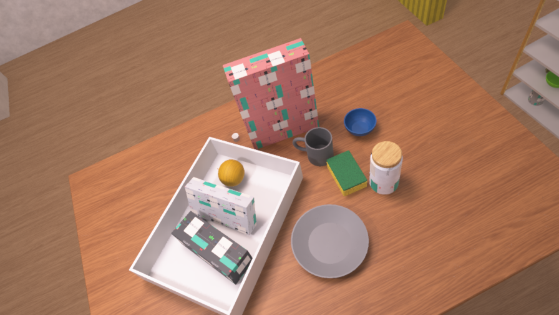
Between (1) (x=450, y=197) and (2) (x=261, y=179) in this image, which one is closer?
(1) (x=450, y=197)

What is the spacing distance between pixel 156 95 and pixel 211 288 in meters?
1.973

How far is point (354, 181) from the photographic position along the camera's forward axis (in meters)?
0.970

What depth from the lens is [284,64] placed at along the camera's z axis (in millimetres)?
897

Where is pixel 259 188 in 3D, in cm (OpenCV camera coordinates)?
(-5.1, 8.0, 104.0)

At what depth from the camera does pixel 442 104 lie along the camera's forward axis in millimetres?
1092

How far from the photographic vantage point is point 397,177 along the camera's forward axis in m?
0.920

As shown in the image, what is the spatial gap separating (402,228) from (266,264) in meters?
0.322

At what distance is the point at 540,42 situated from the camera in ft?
6.360

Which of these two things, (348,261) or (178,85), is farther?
(178,85)

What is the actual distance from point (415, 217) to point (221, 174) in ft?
1.572

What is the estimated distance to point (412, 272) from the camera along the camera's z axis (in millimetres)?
868

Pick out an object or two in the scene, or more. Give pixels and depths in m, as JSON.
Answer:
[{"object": "box", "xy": [221, 205], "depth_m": 0.936}, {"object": "mug", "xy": [317, 142], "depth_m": 1.070}, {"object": "bowl", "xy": [360, 122], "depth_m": 1.099}]

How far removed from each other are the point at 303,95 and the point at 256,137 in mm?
175

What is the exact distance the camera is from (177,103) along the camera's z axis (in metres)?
2.575

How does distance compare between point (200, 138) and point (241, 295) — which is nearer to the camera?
point (241, 295)

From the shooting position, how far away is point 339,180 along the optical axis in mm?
977

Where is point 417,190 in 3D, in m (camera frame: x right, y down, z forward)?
(0.333, 0.079, 0.968)
